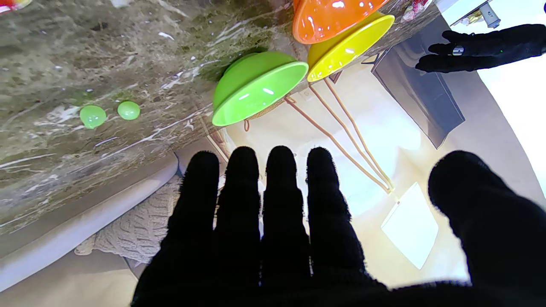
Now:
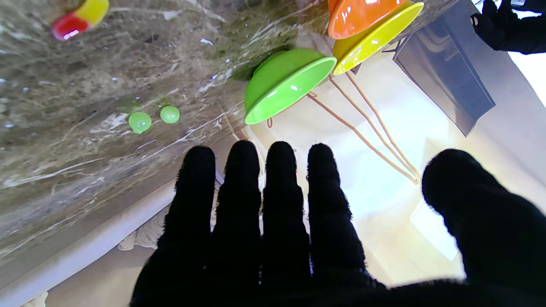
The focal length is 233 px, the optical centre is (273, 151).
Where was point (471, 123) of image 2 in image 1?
[442, 136]
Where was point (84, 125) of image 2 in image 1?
[26, 116]
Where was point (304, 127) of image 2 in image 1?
[280, 132]
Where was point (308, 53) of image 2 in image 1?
[279, 56]
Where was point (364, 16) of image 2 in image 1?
[332, 23]
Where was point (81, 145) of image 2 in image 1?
[24, 138]
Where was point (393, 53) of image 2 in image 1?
[372, 66]
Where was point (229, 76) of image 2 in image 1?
[196, 75]
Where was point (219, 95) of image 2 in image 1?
[187, 94]
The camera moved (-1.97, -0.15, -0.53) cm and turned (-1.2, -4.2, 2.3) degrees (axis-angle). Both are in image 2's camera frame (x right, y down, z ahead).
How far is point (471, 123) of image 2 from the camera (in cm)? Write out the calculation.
Same point in image 1: (442, 136)
Lens distortion: small
With the camera's turn undone = (442, 136) rotated by (1.2, 4.2, -2.3) degrees = (469, 123)
Parallax in x = 469 - 471 = -2 px, too small to triangulate
Depth: about 94.8 cm
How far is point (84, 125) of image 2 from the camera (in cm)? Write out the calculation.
Same point in image 1: (26, 116)
Lens distortion: too large to triangulate
Depth: about 20.0 cm
